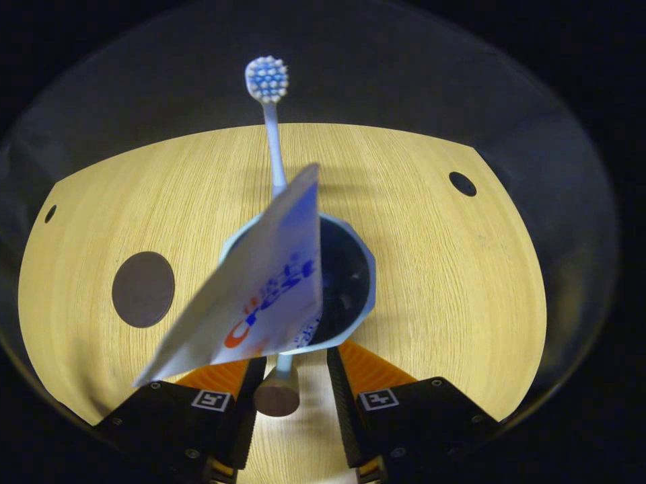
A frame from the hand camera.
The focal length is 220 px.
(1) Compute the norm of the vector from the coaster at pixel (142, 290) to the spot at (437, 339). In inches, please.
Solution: about 12.2in
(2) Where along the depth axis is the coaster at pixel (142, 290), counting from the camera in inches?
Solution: about 6.4in
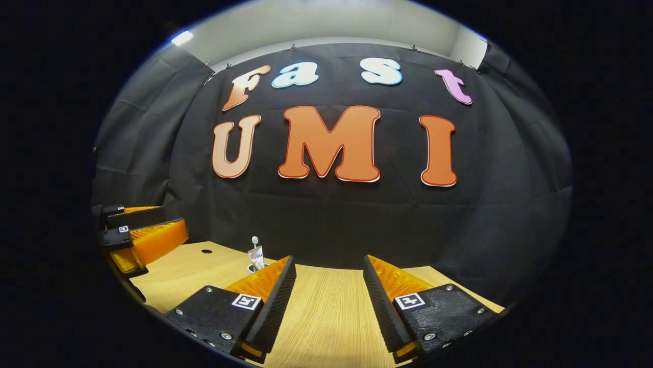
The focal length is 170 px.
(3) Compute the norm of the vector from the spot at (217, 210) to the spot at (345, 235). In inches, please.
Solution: about 24.9in
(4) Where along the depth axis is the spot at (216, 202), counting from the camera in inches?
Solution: about 26.8in
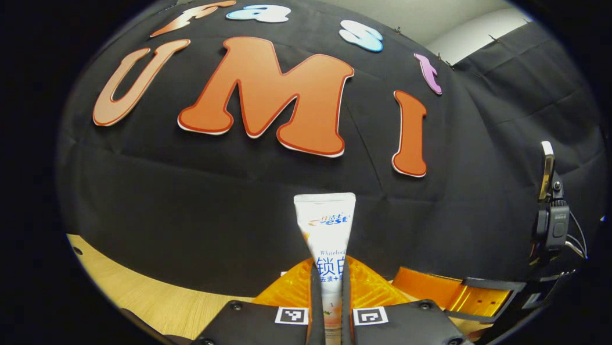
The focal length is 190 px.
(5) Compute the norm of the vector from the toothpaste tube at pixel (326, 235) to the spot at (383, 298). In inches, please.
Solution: about 2.3in
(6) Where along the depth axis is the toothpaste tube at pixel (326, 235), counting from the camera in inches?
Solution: about 4.5in
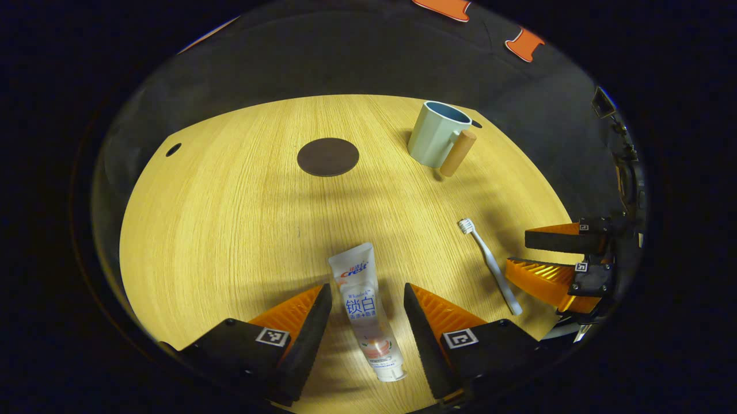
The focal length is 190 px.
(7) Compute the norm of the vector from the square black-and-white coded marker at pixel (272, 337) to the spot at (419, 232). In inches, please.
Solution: about 7.8in
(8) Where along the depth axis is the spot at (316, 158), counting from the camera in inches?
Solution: about 10.1in
